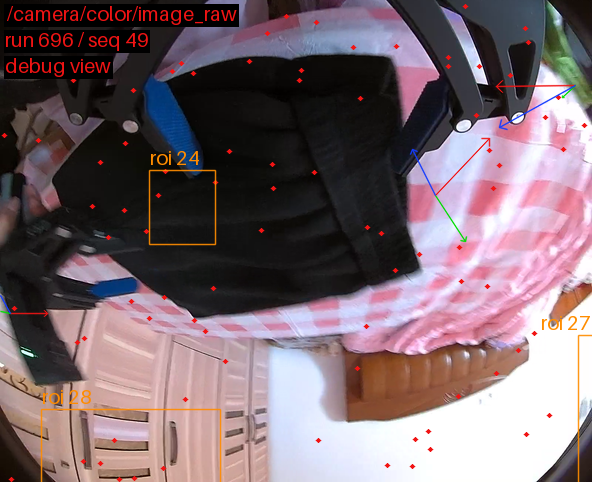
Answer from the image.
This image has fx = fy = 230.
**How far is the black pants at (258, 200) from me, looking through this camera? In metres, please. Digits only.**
0.125

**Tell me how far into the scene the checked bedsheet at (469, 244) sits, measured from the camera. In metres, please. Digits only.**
0.277

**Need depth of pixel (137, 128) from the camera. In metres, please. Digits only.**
0.061

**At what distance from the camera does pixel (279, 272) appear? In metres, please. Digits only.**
0.201

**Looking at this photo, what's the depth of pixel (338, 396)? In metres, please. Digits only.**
1.469

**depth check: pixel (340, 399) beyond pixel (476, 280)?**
yes

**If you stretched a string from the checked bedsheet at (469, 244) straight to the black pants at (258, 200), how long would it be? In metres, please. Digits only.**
0.324

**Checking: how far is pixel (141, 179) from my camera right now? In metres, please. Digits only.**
0.120

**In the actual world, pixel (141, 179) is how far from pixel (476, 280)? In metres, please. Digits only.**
0.590

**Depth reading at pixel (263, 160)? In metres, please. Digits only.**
0.110

